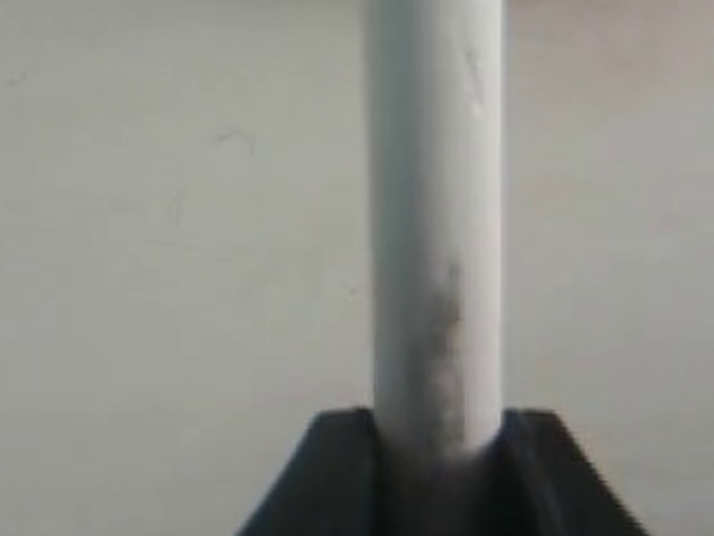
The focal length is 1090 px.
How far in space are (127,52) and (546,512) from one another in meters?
0.309

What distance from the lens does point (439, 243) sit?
3.99 inches

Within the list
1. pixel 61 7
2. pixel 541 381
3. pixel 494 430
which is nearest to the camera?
pixel 494 430

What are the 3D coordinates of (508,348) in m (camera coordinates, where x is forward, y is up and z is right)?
(0.325, -0.024, 0.045)

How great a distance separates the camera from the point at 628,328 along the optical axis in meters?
0.326

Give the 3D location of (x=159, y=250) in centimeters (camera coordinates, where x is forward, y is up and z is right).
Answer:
(34.2, 0.6, -6.1)

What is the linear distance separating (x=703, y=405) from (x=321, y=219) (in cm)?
12.8

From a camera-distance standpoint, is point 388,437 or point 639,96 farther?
point 639,96

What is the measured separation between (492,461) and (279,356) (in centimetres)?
22.1

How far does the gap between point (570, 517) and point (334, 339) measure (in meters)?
0.238

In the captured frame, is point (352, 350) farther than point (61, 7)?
No

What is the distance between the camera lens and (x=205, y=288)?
0.336 metres

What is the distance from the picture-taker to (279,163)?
13.90 inches

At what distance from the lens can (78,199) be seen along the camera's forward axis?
0.351m

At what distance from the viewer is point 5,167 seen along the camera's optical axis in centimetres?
35.6

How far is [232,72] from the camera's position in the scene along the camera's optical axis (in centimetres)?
36.8

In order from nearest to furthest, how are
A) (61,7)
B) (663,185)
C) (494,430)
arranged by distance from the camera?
1. (494,430)
2. (663,185)
3. (61,7)

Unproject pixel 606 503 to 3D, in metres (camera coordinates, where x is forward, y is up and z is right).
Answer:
(0.094, -0.020, 0.021)

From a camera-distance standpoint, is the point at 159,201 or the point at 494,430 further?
the point at 159,201

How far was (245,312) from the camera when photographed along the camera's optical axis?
33.3cm

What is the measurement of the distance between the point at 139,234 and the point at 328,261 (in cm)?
5.9

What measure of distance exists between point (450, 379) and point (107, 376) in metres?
0.238

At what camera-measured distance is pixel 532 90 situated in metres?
0.360
